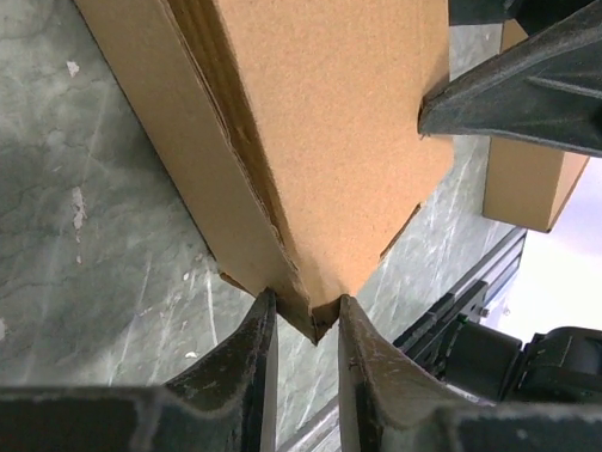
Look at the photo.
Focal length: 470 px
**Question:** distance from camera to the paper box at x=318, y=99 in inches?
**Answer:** 4.3 inches

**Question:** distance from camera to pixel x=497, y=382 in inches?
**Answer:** 15.2 inches

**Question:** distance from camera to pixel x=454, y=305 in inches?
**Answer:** 17.1 inches

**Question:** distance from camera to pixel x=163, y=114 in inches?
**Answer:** 4.5 inches

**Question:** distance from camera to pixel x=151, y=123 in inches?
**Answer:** 4.9 inches

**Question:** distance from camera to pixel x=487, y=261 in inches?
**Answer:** 20.0 inches

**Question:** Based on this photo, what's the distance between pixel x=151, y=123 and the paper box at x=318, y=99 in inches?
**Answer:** 1.8 inches

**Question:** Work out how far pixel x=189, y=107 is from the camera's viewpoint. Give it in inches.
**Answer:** 4.0 inches

